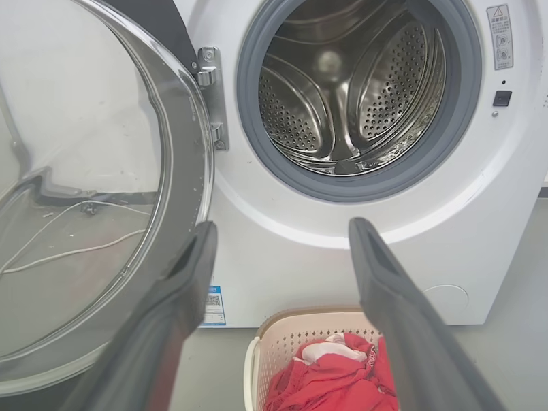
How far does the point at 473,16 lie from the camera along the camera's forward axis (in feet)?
1.338

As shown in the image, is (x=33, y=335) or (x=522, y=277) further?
(x=522, y=277)

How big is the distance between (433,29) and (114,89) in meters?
0.424

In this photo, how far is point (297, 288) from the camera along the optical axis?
622 millimetres

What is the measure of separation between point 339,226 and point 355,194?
6.4 cm

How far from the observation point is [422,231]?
1.791 feet

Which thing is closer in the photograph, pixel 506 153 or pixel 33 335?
pixel 33 335

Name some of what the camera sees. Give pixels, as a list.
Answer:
- clear bulging glass bowl (14,175)
- steel drum (351,87)
- white woven basket (256,372)

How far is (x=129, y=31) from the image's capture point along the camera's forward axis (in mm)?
285

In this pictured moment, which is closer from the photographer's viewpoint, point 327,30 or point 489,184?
point 489,184

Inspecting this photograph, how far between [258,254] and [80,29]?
409mm

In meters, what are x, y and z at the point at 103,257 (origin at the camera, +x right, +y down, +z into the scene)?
(-0.170, 0.052, 0.344)

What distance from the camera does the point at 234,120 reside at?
494mm

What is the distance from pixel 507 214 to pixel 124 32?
58.5 cm

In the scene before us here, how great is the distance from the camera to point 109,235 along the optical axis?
0.345 m

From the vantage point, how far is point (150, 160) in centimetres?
35.8

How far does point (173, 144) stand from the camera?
368 mm

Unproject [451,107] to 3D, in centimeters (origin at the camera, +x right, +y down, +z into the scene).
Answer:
(26.0, -14.5, 47.1)
